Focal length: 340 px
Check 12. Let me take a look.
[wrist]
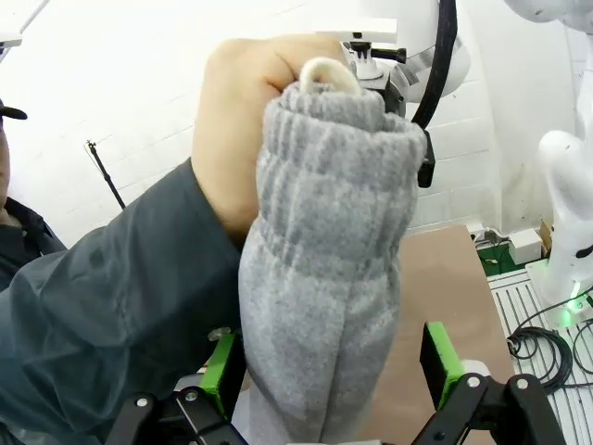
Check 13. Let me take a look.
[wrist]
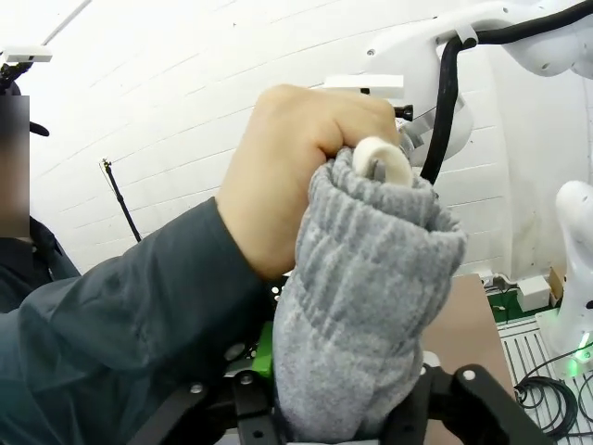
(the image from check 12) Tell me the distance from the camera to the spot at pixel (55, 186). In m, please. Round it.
2.2 metres

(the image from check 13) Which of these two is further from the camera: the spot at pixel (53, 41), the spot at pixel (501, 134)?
the spot at pixel (53, 41)

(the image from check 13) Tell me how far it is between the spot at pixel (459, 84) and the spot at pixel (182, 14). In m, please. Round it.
1.5 metres

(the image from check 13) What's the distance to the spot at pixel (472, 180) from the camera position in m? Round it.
1.5 metres

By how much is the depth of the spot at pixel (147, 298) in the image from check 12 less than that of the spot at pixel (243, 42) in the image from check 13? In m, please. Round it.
1.4 metres

